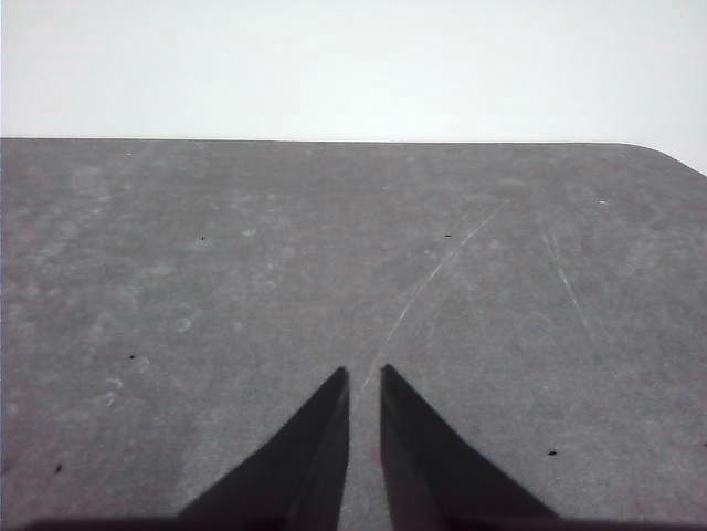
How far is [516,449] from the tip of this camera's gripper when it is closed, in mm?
175

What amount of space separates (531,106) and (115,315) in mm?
569

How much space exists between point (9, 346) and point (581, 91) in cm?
67.8

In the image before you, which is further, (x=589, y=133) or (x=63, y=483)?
(x=589, y=133)

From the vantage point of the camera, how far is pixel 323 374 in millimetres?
306

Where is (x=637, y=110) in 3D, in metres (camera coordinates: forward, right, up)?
(0.675, 0.371, 0.207)

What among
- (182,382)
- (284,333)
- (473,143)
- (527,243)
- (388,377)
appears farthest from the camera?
(473,143)

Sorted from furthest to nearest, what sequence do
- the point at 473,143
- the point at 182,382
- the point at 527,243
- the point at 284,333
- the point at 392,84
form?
1. the point at 473,143
2. the point at 392,84
3. the point at 527,243
4. the point at 284,333
5. the point at 182,382

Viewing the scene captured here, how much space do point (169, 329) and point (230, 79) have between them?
1.365ft

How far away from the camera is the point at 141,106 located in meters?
0.658

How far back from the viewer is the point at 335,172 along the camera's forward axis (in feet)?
1.979

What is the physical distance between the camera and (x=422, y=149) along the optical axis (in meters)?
0.681

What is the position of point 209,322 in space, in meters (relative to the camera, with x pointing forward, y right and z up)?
(0.346, -0.106, -0.041)

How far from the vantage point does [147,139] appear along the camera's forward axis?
682 millimetres

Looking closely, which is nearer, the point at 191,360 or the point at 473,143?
the point at 191,360

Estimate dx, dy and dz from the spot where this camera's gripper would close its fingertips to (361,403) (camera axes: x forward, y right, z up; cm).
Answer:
(16.2, -0.1, -5.0)

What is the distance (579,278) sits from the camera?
41.0 centimetres

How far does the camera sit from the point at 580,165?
0.648m

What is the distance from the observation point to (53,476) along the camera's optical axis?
24.0 centimetres

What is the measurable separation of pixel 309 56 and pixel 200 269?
35.5cm

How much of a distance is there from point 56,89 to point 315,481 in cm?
73.0

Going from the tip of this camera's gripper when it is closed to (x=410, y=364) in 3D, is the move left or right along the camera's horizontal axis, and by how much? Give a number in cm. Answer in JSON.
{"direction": "right", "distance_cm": 2.9}

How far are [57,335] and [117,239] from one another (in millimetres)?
133

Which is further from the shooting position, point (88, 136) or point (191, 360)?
point (88, 136)

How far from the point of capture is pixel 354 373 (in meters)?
0.307

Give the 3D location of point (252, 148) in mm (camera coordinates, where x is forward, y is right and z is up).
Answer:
(668, -147, 154)

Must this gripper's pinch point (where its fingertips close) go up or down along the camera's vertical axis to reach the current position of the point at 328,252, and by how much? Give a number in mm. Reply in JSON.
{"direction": "up", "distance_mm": 39}
